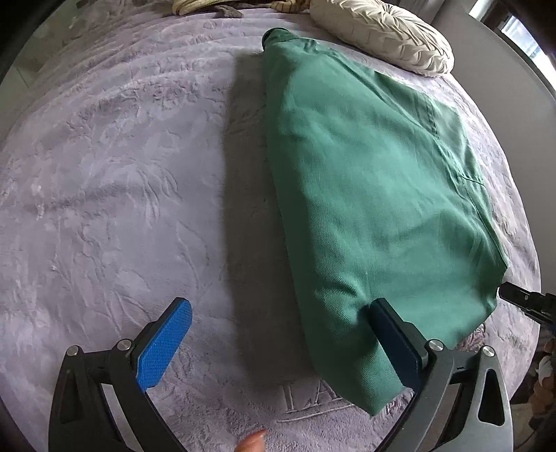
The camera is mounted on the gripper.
Figure out whether the green garment at (375, 194) or the plush lilac blanket at (115, 194) is nearer the camera. The green garment.
Compare the depth of the spot at pixel (398, 126) and the spot at pixel (207, 104); which is closer to the camera? The spot at pixel (398, 126).
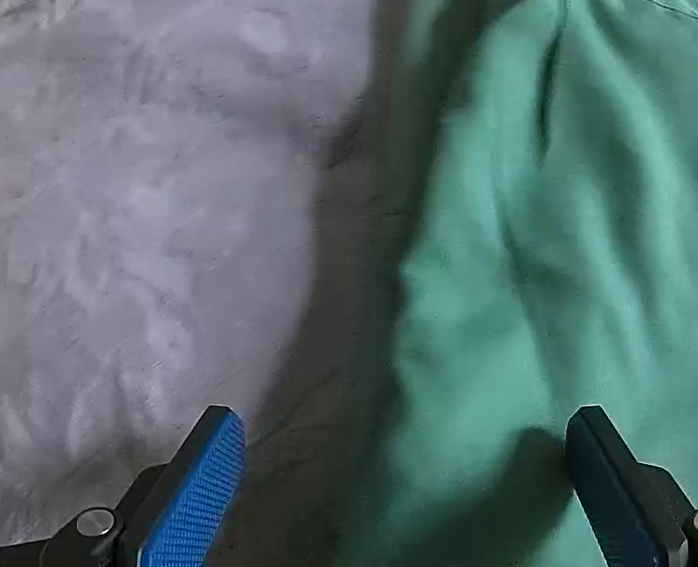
Figure out whether the spot at pixel (417, 443) or the spot at pixel (385, 106) is nearer the camera. The spot at pixel (417, 443).
Compare the depth of the spot at pixel (208, 395) and the spot at pixel (174, 501); which is closer to the camera? The spot at pixel (174, 501).
